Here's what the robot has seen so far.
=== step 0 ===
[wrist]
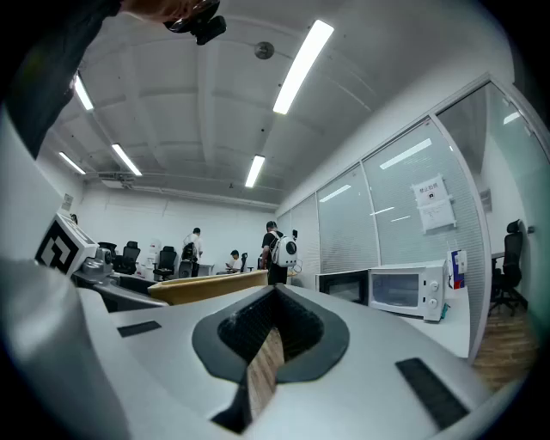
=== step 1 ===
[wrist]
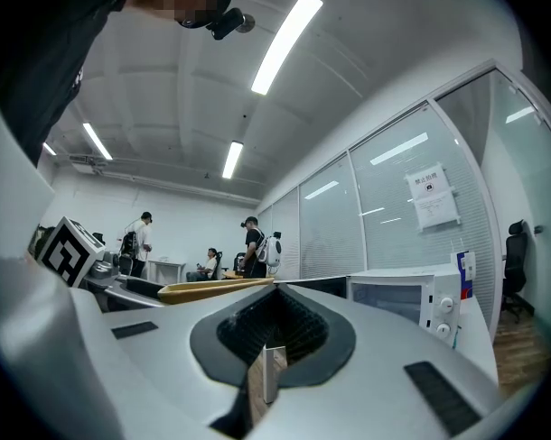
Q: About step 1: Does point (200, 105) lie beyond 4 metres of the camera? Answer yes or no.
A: no
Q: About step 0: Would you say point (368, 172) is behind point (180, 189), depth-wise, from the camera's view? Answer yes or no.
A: no
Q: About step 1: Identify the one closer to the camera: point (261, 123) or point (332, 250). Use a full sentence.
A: Of point (332, 250) and point (261, 123), the one nearer the lens is point (332, 250).
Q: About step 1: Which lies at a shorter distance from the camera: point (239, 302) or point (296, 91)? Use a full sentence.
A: Between point (239, 302) and point (296, 91), the one that comes first in depth is point (239, 302).
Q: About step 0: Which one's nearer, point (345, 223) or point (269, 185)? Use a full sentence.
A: Comparing point (345, 223) and point (269, 185), the smaller distance from the camera belongs to point (345, 223).
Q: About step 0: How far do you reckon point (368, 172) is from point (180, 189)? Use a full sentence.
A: Point (368, 172) and point (180, 189) sit about 4.70 metres from each other.
